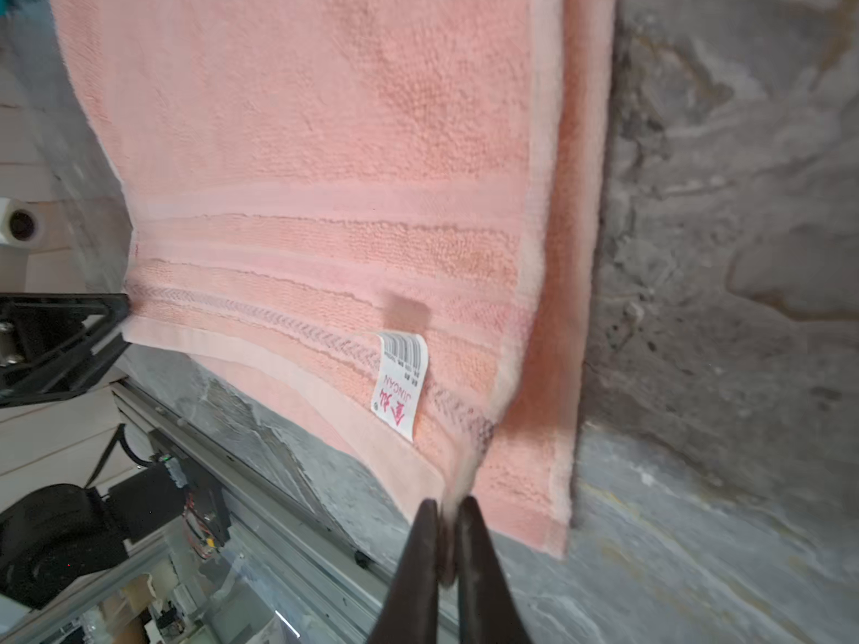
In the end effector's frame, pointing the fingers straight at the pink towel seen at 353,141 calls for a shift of 0.028 meters left and 0.079 meters up.
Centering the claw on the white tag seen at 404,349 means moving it 0.014 meters left and 0.014 meters up.
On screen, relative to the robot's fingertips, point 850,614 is lower.
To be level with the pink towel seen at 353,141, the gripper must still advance 0.063 meters.
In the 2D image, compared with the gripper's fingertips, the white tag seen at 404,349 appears higher.
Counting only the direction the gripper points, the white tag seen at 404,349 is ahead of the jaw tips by 0.052 meters.
